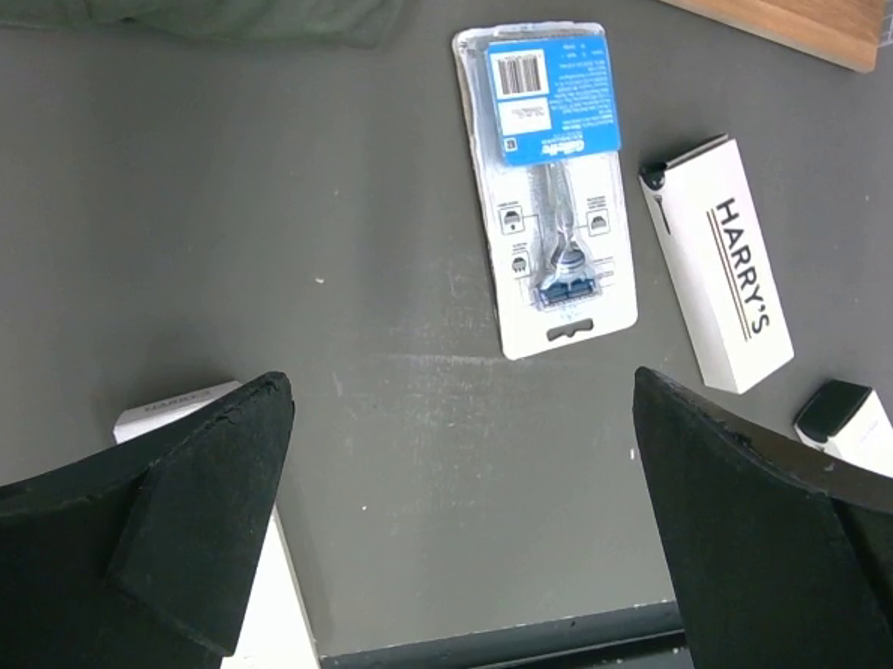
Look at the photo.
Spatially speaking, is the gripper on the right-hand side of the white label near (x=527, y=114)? No
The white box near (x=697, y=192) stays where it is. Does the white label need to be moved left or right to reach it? Right
